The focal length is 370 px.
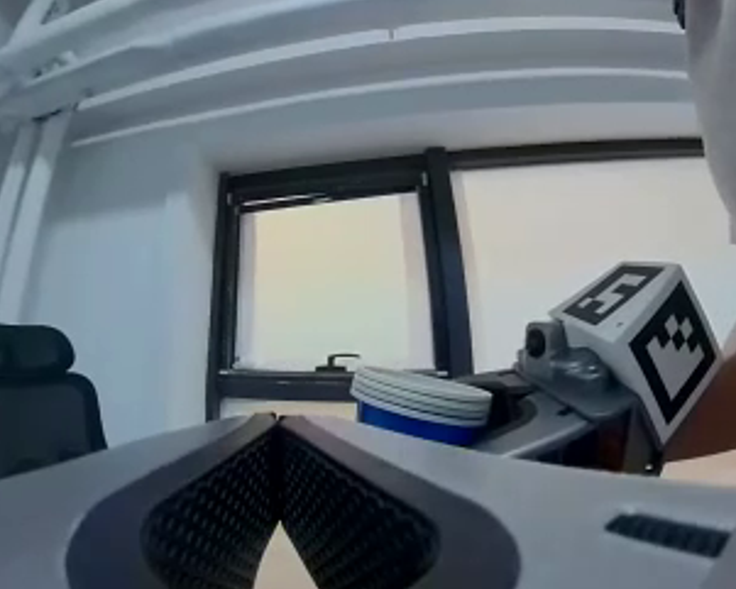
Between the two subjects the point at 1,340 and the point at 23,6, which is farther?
the point at 23,6

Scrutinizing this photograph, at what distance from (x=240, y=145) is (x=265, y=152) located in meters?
0.110

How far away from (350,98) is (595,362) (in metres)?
1.303

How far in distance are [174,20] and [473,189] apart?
134.2cm

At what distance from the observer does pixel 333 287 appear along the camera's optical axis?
1469 mm

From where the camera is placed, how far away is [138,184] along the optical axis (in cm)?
125.1

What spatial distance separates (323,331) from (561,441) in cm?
130.1

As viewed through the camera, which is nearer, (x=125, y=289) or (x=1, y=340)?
(x=1, y=340)

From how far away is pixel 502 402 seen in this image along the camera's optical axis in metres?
0.239

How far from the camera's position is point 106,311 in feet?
3.813

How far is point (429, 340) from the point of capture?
55.43 inches

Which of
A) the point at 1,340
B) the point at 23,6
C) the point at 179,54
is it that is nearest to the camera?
the point at 1,340

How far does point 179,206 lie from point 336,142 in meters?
0.653

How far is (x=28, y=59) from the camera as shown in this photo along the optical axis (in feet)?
2.654

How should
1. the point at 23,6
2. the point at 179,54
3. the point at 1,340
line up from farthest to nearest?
the point at 23,6 > the point at 179,54 > the point at 1,340

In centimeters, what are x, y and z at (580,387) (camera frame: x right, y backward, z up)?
(11.8, -20.3, -5.3)

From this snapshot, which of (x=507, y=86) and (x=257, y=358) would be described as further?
(x=257, y=358)

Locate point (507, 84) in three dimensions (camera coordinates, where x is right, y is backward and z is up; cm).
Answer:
(54.1, -122.4, 73.9)

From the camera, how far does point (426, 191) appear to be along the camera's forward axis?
1.437 meters

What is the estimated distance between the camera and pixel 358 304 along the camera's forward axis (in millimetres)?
1453

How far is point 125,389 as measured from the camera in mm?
1105

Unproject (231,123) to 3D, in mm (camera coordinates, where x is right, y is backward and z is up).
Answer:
(-520, -1272, 665)

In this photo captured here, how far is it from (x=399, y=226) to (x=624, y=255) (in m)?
0.934
